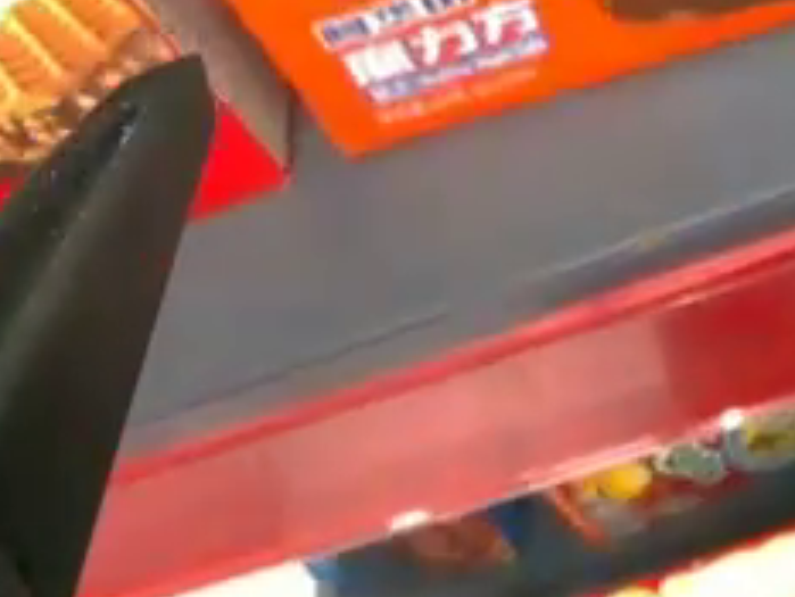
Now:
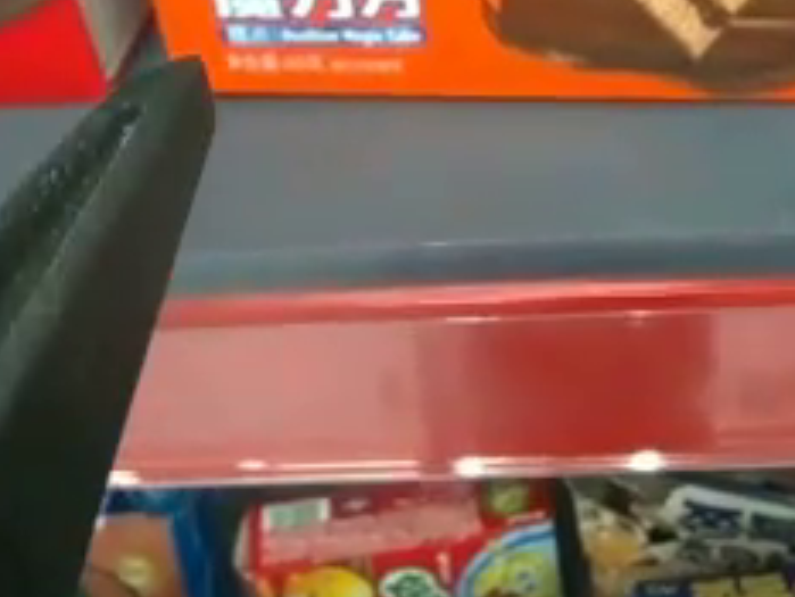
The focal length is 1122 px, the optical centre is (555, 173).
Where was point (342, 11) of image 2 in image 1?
[468, 45]
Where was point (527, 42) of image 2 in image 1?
[646, 14]
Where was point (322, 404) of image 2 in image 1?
[572, 411]
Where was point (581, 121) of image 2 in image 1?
[719, 69]
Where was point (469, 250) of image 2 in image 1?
[657, 242]
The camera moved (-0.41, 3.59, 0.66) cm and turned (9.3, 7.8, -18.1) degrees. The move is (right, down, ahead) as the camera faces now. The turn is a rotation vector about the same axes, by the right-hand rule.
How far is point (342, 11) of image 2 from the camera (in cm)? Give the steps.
Same point in image 1: (468, 45)
Lens distortion: small
Corrected for the turn = (468, 45) rotated by (-9.3, -7.8, 18.1) degrees = (331, 179)
Parallax in y = 179 - 11 = 168 px
Pixels from centre = 179 - 173 = 6 px
Depth = (focal length * move down - pixels from centre * move ahead) / parallax = (1122 * 3.59 - 6 * 0.66) / 168 = (4027.98 - 3.96) / 168 = 4024.02 / 168 = 24.0 cm
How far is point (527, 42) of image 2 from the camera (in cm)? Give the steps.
Same point in image 1: (646, 14)
Lens distortion: small
Corrected for the turn = (646, 14) rotated by (-9.3, -7.8, 18.1) degrees = (511, 206)
Parallax in y = 206 - 42 = 164 px
Pixels from centre = 206 - 173 = 33 px
Depth = (focal length * move down - pixels from centre * move ahead) / parallax = (1122 * 3.59 - 33 * 0.66) / 164 = (4027.98 - 21.78) / 164 = 4006.2 / 164 = 24.4 cm
